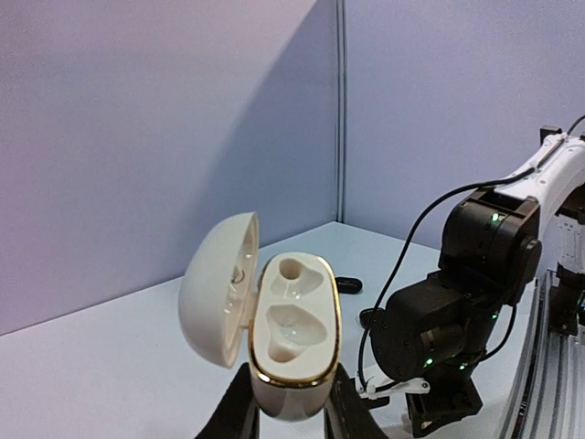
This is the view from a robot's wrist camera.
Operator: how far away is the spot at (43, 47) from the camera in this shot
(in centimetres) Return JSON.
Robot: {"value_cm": 38.6}
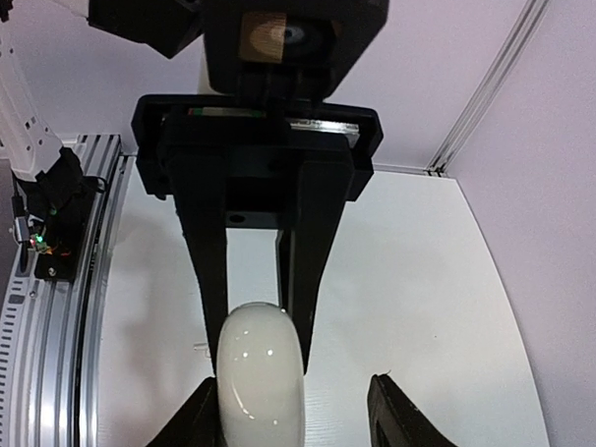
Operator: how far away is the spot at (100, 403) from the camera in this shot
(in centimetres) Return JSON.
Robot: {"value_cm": 32.5}
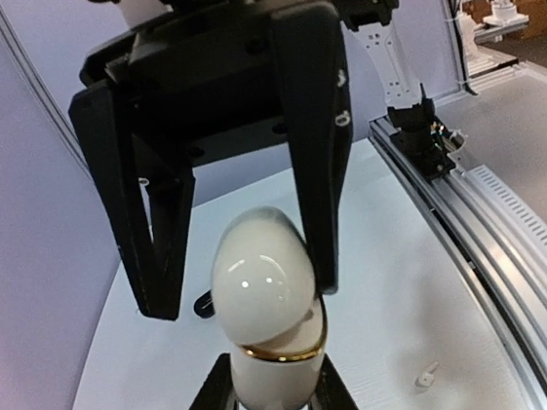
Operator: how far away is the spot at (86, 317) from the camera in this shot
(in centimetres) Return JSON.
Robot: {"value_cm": 63.2}
